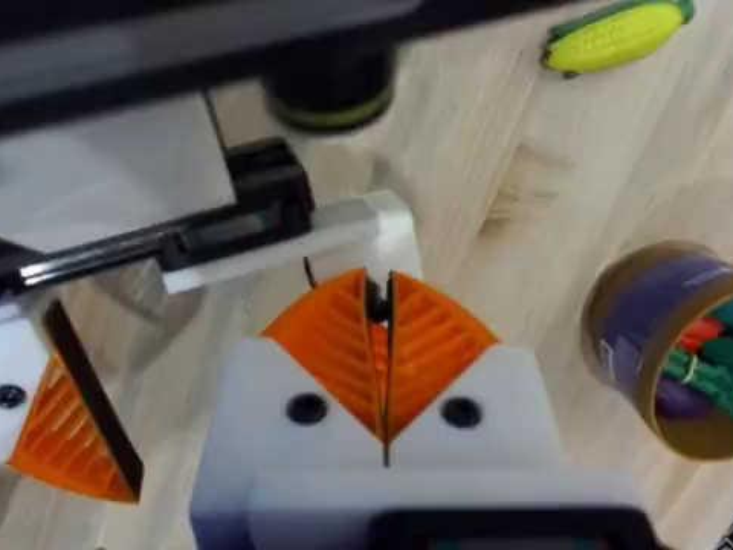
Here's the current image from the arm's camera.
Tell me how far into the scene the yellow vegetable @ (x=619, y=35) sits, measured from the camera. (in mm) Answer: That's 343 mm.
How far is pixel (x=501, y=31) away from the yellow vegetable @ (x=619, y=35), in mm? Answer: Just about 72 mm.
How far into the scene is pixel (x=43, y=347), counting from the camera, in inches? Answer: The camera is 7.4 in from pixel (x=43, y=347).
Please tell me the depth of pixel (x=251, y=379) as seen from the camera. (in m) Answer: Approximately 0.148 m.
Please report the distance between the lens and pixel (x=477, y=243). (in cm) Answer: 40.9 cm, roughly.
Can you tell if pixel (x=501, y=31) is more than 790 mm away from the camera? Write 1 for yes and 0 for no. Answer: 0
